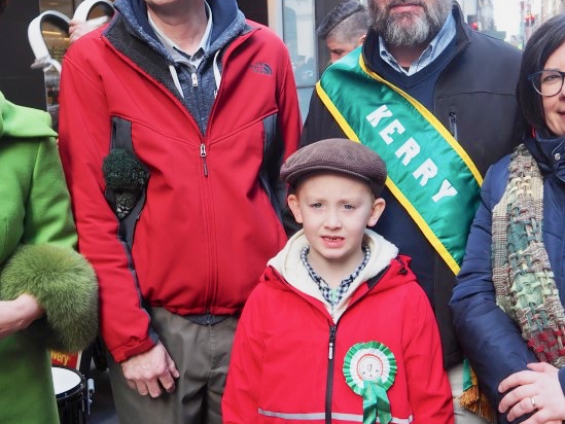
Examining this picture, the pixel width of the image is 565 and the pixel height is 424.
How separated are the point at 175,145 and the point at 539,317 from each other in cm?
113

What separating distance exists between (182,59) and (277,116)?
1.16ft

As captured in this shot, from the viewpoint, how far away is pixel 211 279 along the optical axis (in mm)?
2406

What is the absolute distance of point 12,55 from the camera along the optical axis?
634 centimetres

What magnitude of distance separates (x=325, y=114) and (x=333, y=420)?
100 cm

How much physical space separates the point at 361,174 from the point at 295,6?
1263cm

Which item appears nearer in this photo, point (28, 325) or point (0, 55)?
point (28, 325)

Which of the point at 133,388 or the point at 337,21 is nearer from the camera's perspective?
the point at 133,388

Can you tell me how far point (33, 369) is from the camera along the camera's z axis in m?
2.31

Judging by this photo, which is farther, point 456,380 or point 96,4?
point 96,4

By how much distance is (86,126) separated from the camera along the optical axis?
2.44 m

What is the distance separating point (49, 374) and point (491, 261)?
52.1 inches

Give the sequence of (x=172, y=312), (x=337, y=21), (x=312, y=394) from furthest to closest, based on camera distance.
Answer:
(x=337, y=21) > (x=172, y=312) > (x=312, y=394)

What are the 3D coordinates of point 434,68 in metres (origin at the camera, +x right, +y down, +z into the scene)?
(0.47, -0.45, 2.51)

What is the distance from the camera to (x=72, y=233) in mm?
2378

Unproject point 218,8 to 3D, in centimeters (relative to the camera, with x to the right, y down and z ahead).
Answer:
(-20, -65, 260)

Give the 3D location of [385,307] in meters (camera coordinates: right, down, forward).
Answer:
(0.28, 0.26, 2.15)

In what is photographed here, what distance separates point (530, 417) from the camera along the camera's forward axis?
193 centimetres

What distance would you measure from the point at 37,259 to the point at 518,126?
1.43 m

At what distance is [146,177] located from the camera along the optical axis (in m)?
2.42

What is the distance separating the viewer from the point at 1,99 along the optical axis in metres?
2.27

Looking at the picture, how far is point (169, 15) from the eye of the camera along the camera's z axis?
2.49 meters

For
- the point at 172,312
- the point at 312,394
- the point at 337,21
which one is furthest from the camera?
the point at 337,21
